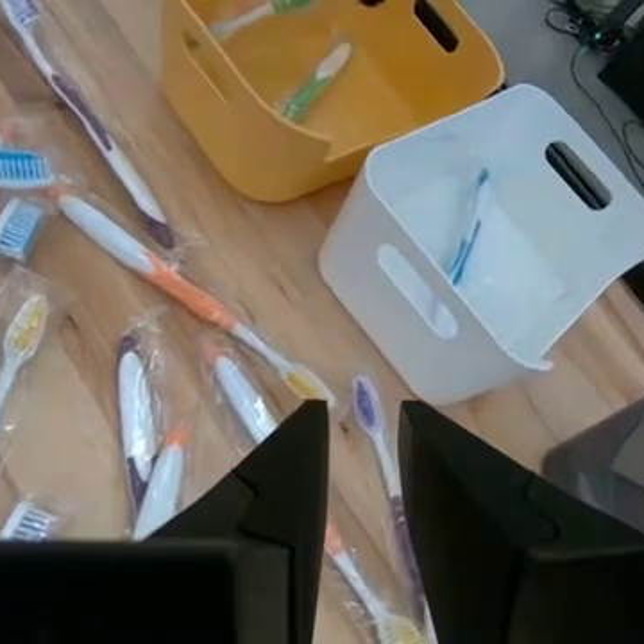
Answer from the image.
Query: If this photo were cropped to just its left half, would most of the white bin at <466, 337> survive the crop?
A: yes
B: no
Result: B
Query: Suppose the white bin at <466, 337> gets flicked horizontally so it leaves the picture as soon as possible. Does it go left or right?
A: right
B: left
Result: A
